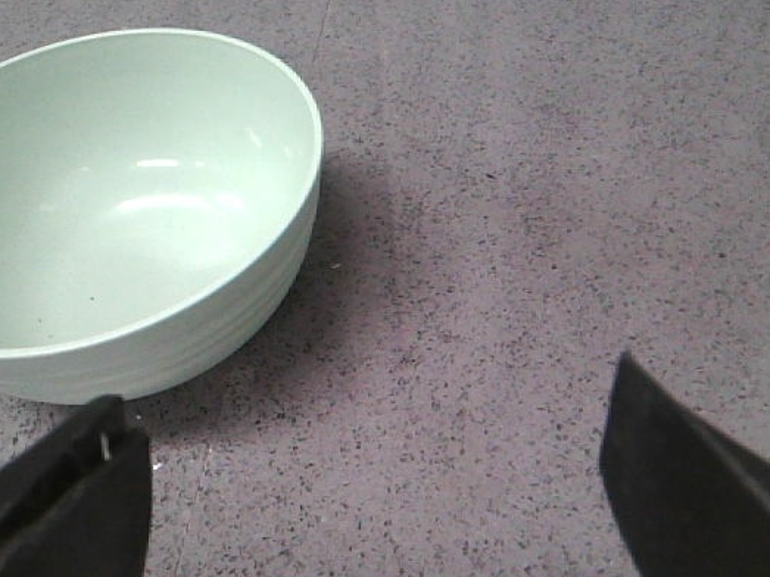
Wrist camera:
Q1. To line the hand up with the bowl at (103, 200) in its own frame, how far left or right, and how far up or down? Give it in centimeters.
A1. left 14.2, then down 4.6

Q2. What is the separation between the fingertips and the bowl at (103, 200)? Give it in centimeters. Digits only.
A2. 31.7

